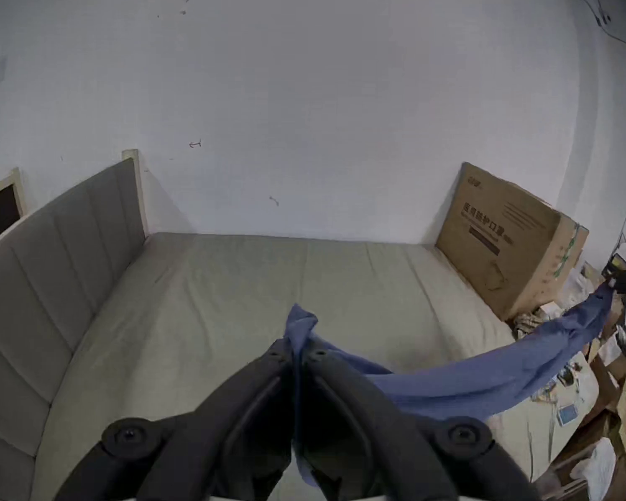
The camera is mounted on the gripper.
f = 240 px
What's the range from the camera to pixel column 405, row 222 (mm)?
1164 millimetres
What's the range from the camera to pixel column 496, row 218 (mm)?
856 millimetres
What's the range from the camera to pixel column 374, row 216 (mm)?
1112 millimetres
What's the range from the camera to pixel column 118, row 398 (mm)?
340 millimetres
What's the range from the camera to pixel column 92, row 259 (mm)?
494 millimetres
